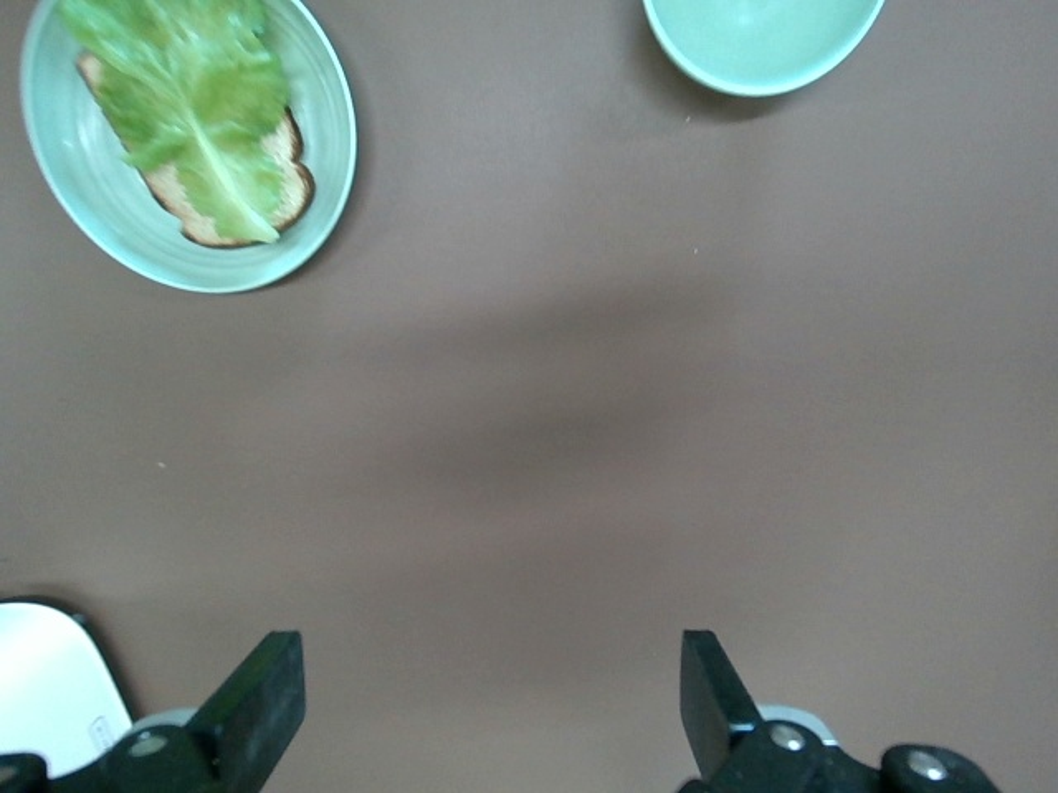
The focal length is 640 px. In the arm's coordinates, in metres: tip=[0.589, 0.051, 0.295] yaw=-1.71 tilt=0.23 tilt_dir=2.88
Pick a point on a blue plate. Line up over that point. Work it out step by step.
Blue plate: at (96, 189)
Going straight down, the gripper lands at: (529, 359)
Offset right in the image ≈ -0.275 m
Offset up in the image ≈ 0.121 m
Image right, in the arm's axes = (cos(yaw), sin(yaw)) = (cos(-1.71), sin(-1.71)) = (-0.139, -0.990)
Image up, in the arm's axes = (-sin(yaw), cos(yaw)) = (0.990, -0.139)
Move = offset right · image right + offset up · image up = -0.275 · (-0.139, -0.990) + 0.121 · (0.990, -0.139) = (0.158, 0.255) m
New position = tip + move = (0.589, 0.051) + (0.158, 0.255) = (0.747, 0.306) m
Distance to move = √(0.158² + 0.255²) = 0.300 m
Lined up before the move (within 0.02 m)? 0.300 ≥ 0.02, so no
